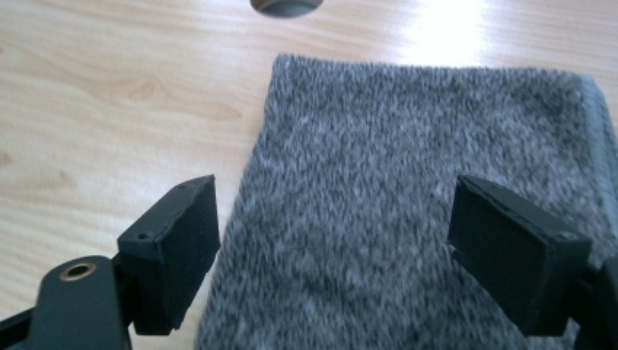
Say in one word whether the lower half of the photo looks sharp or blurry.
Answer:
Blurry
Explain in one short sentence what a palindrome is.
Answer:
A palindrome is a word or phrase that reads the same forwards and backwards.
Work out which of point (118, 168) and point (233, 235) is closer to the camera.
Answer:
point (233, 235)
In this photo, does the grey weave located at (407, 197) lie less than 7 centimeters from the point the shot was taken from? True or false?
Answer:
false
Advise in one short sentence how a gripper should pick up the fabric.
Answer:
Pinch an edge or a corner of it gently and lift slowly so that it doesn't slip.
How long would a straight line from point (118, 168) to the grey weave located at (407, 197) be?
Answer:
12.9 centimeters
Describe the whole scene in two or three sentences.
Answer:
A speckled grey cloth lies on a pale wooden surface, with black gripper fingers reaching in from the left and right edges. Part of a dark, rounded object shows at the top edge, and light reflects off the wood at the upper right.
